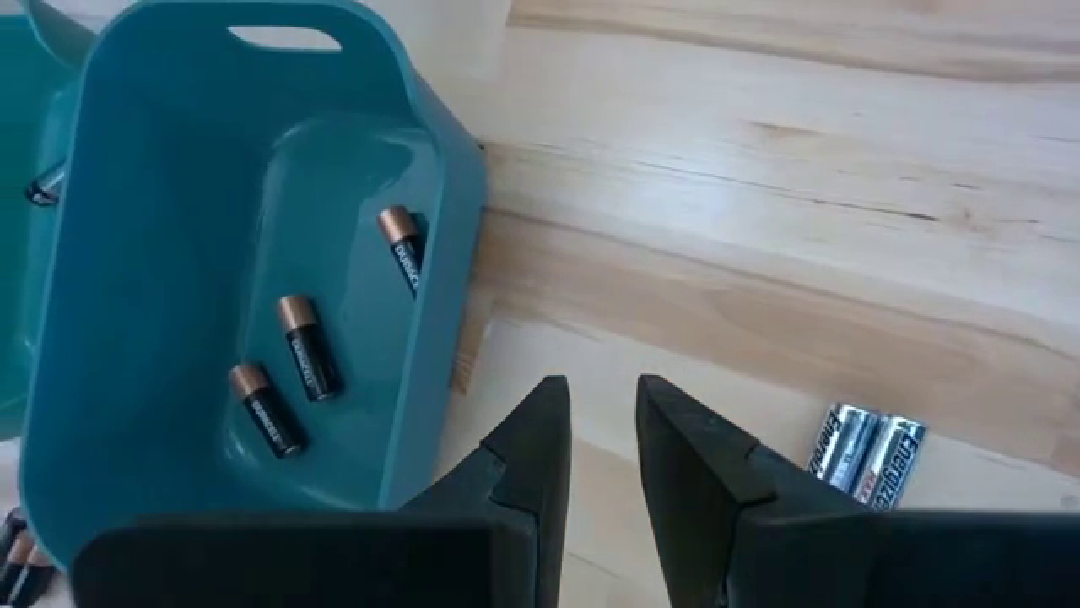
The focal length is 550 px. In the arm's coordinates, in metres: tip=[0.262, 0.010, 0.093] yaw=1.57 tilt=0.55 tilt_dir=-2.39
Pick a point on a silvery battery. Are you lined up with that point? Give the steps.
Silvery battery: pixel (849, 424)
Spot straight below the gripper: (683, 370)
Offset right in the image ~ 0.053 m
Offset up in the image ~ -0.016 m
Image right, in the arm's axes = (cos(yaw), sin(yaw)) = (cos(1.57), sin(1.57)) = (0.001, 1.000)
Image up, in the arm's axes = (-sin(yaw), cos(yaw)) = (-1.000, 0.001)
Move = offset right * image right + offset up * image up = 0.053 * (0.001, 1.000) + (-0.016) * (-1.000, 0.001) = (0.016, 0.053) m
Target = tip + move = (0.262, 0.010) + (0.016, 0.053) = (0.278, 0.063) m
Distance to move = sqrt(0.016**2 + 0.053**2) = 0.055 m
Lined up (within 0.02 m)? 0.055 >= 0.02, so no
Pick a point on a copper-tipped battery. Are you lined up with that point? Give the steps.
Copper-tipped battery: pixel (253, 387)
Spot straight below the gripper: (683, 370)
Offset right in the image ~ -0.192 m
Offset up in the image ~ -0.013 m
Image right, in the arm's axes = (cos(yaw), sin(yaw)) = (cos(1.57), sin(1.57)) = (0.001, 1.000)
Image up, in the arm's axes = (-sin(yaw), cos(yaw)) = (-1.000, 0.001)
Move = offset right * image right + offset up * image up = -0.192 * (0.001, 1.000) + (-0.013) * (-1.000, 0.001) = (0.013, -0.192) m
Target = tip + move = (0.262, 0.010) + (0.013, -0.192) = (0.275, -0.182) m
Distance to move = sqrt(0.013**2 + (-0.192)**2) = 0.192 m
Lined up (within 0.02 m)? 0.192 >= 0.02, so no
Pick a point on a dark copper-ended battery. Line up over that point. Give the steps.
Dark copper-ended battery: pixel (306, 338)
Spot straight below the gripper: (683, 370)
Offset right in the image ~ -0.162 m
Offset up in the image ~ 0.010 m
Image right, in the arm's axes = (cos(yaw), sin(yaw)) = (cos(1.57), sin(1.57)) = (0.001, 1.000)
Image up, in the arm's axes = (-sin(yaw), cos(yaw)) = (-1.000, 0.001)
Move = offset right * image right + offset up * image up = -0.162 * (0.001, 1.000) + 0.010 * (-1.000, 0.001) = (-0.010, -0.162) m
Target = tip + move = (0.262, 0.010) + (-0.010, -0.162) = (0.252, -0.152) m
Distance to move = sqrt((-0.010)**2 + (-0.162)**2) = 0.162 m
Lined up already (within 0.02 m)? 0.162 >= 0.02, so no
